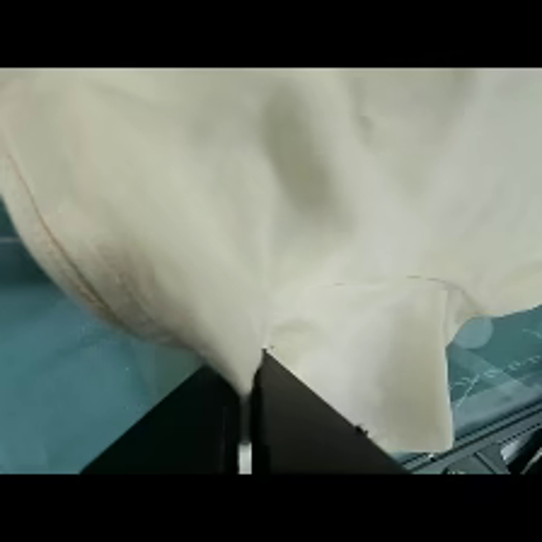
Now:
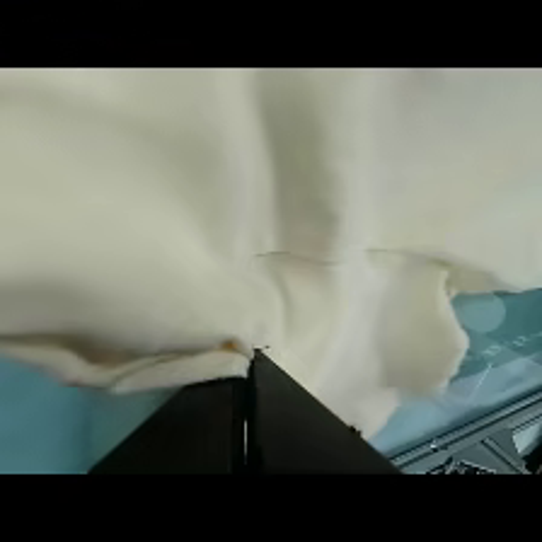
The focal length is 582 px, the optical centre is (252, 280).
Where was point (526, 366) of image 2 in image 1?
[515, 387]
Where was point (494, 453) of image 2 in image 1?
[485, 465]
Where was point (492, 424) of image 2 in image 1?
[482, 439]
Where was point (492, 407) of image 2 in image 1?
[484, 423]
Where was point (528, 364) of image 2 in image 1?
[518, 385]
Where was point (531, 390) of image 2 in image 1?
[518, 408]
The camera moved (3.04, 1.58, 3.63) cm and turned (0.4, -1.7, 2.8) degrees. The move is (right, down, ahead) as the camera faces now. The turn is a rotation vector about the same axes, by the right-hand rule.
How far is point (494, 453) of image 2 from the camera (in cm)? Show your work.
Same point in image 1: (485, 465)
Lens distortion: small
Without the rotation = (485, 465) rotated by (-0.4, 1.7, -2.8) degrees = (515, 460)
Disparity in x = 515 − 494 = 21 px
Pixels from centre = 515 − 252 = 263 px
Depth = (focal length × move right − pixels from centre × move ahead) ÷ disparity = (582 × 3.04 − 263 × 3.63) ÷ 21 = (1769.28 − 954.69) ÷ 21 = 814.59 ÷ 21 = 38.8 cm
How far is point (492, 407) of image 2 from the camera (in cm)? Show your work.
Same point in image 1: (484, 423)
Lens distortion: small
Without the rotation = (484, 423) rotated by (-0.4, 1.7, -2.8) degrees = (512, 417)
Disparity in x = 512 − 492 = 20 px
Pixels from centre = 512 − 252 = 260 px
Depth = (focal length × move right − pixels from centre × move ahead) ÷ disparity = (582 × 3.04 − 260 × 3.63) ÷ 20 = (1769.28 − 943.8) ÷ 20 = 825.48 ÷ 20 = 41.3 cm
